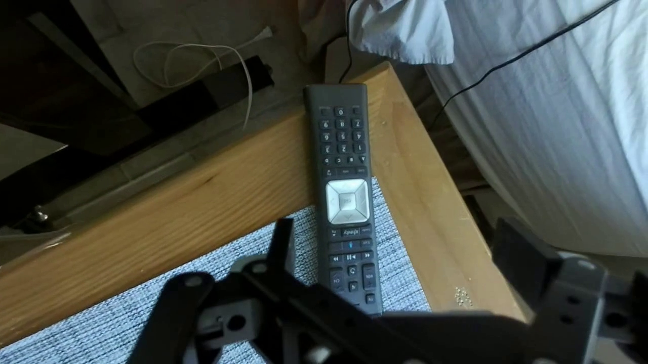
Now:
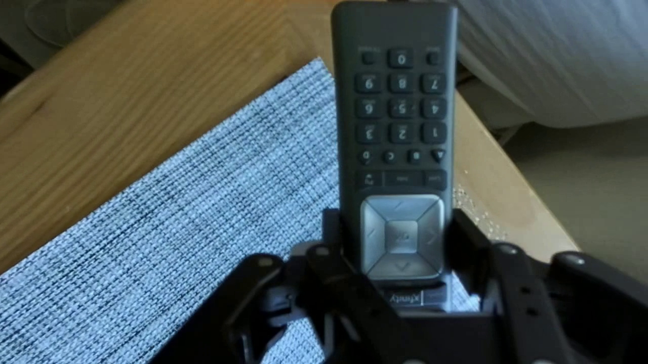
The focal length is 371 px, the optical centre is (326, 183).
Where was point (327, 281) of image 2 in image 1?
on the gripper
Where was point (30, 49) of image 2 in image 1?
[126, 78]
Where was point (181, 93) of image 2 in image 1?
[293, 187]
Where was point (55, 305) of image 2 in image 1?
hidden
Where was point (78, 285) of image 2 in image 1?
hidden
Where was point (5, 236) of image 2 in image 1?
[165, 257]
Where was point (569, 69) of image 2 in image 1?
[567, 203]
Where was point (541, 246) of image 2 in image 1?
hidden
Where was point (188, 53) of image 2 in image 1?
[304, 163]
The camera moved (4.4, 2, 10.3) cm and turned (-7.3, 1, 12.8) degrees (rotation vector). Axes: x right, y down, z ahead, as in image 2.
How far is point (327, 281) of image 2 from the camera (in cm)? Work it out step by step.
Same point in image 1: it moves with the camera, so can't triangulate
Depth by eye ~ 10.2 cm
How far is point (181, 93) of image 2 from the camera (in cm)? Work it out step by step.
Same point in image 1: (293, 187)
Lens distortion: small
Corrected for the turn = (293, 187) rotated by (7.3, -1, -12.8) degrees = (283, 148)
Disparity in x = 283 - 181 = 102 px
Pixels from centre = 283 - 326 = -43 px
Depth = (focal length * move right - pixels from centre * move ahead) / disparity = (371 * 4.4 - (-43) * 10.3) / 102 = (1632.4 - (-442.9)) / 102 = 2075.3 / 102 = 20.3 cm
